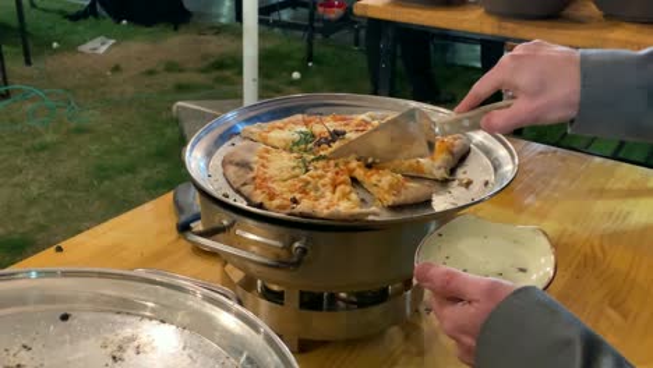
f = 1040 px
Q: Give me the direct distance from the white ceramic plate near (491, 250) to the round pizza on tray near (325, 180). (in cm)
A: 21.5 cm
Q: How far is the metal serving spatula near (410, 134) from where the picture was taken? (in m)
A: 1.199 m
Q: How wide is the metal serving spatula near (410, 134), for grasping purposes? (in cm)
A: 5.3 cm
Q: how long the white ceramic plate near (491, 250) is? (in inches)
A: 5.4 in
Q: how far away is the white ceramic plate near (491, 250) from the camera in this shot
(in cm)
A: 109.6 cm
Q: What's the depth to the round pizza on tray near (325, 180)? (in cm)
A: 119.7 cm
